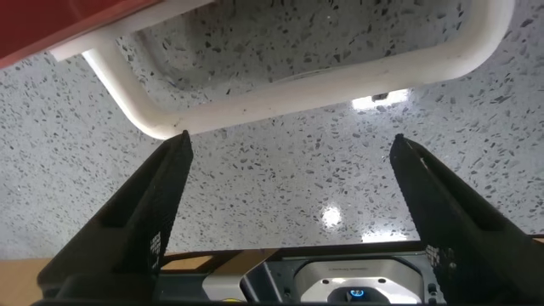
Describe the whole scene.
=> A wrist or gripper camera looks at a pale grey speckled surface with bright reflections on it. A white bent tube crosses the upper part, next to a red object in the top left corner. Two black gripper fingers reach in from the lower sides, and a grey and black device with a lens-like part sits at the bottom edge.
Need depth of the spot located at x=289, y=89 from the camera. Roughly is fine. Use a full sentence.
=> The camera is separated from the spot located at x=289, y=89 by 0.11 metres.
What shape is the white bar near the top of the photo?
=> A wide U shape with rounded corners.
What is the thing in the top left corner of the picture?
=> It is a flat red surface with a pale edge, only partly in view.
Find the depth of the surface at x=193, y=25. Roughly is fine. Use a full sentence.
=> From the lens, the surface at x=193, y=25 is about 0.14 metres away.
Tell me how far into the scene the surface at x=441, y=20 sits, measured from the camera. Roughly is fine. Use a full sentence.
=> From the lens, the surface at x=441, y=20 is about 0.12 metres away.
